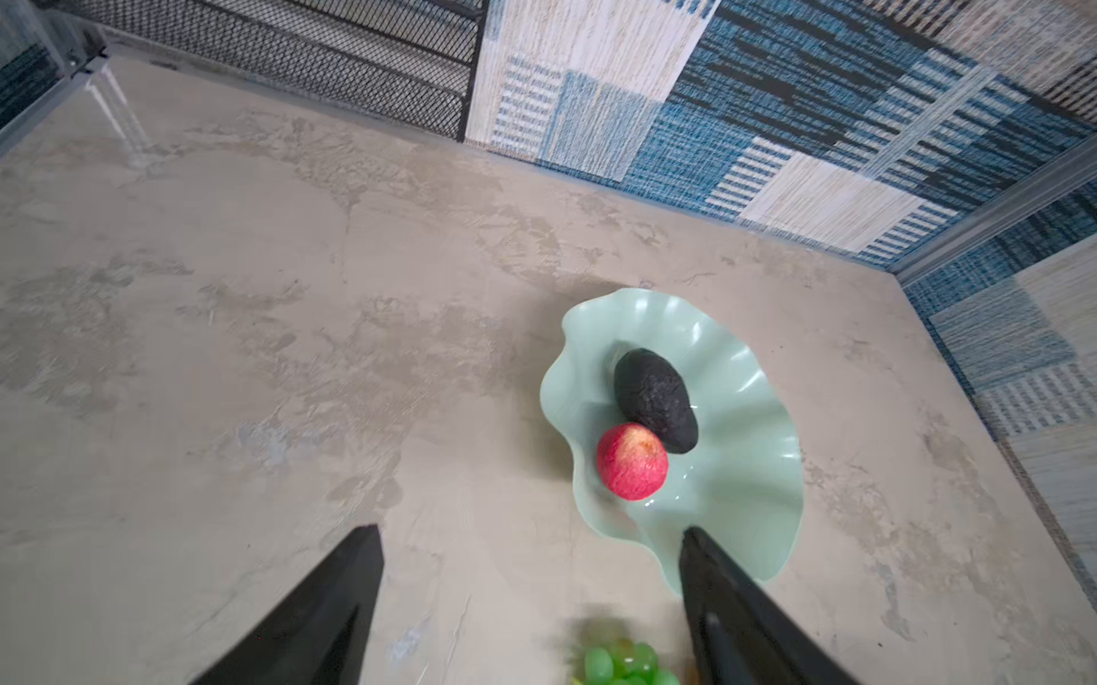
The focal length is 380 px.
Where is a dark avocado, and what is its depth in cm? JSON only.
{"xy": [649, 386], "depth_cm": 31.6}
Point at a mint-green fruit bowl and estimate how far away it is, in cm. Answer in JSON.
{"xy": [733, 491], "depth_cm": 32.8}
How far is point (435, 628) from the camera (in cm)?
24.4
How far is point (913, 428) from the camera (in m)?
0.483
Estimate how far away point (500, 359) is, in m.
0.352
